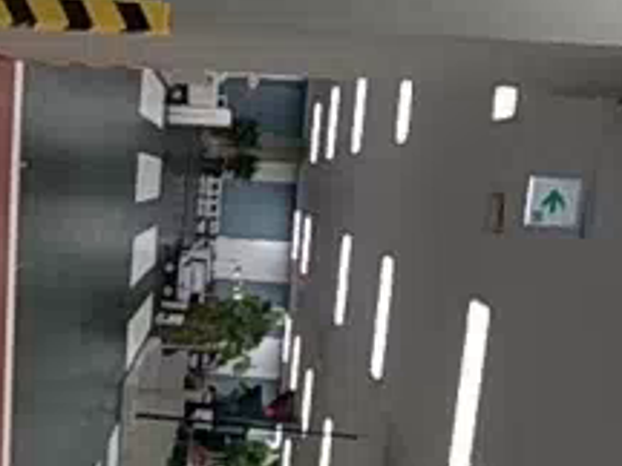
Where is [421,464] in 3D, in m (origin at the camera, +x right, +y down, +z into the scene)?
(0.857, 1.847, 5.139)

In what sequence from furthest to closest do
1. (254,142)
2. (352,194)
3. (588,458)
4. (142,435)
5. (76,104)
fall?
(254,142) > (352,194) > (142,435) > (76,104) > (588,458)

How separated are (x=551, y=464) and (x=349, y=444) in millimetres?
4560

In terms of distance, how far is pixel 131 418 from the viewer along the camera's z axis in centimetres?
651.7

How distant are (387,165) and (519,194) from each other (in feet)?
11.016

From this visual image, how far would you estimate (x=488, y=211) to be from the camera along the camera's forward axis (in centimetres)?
429.4

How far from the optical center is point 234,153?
13.744m

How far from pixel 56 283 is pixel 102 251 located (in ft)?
4.267

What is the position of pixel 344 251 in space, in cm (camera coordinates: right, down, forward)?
(42.8, 26.9, 911.8)

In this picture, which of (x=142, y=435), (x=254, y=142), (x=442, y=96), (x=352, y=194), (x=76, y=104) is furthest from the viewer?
(x=254, y=142)

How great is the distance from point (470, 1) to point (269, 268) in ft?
39.434

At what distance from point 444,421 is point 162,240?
217.60 inches

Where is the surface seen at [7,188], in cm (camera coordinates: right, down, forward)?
(-146.0, -22.1, 281.1)

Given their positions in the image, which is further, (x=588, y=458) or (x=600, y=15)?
(x=588, y=458)

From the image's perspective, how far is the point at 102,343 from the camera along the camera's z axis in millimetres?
5236

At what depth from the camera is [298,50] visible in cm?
230.6

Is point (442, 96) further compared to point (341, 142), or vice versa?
point (341, 142)

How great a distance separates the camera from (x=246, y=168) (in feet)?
45.134

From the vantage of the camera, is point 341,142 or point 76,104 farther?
point 341,142

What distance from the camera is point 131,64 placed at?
2614mm

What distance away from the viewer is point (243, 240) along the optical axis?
13817 millimetres

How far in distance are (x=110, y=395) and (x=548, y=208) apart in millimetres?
4337

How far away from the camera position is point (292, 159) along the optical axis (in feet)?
45.333
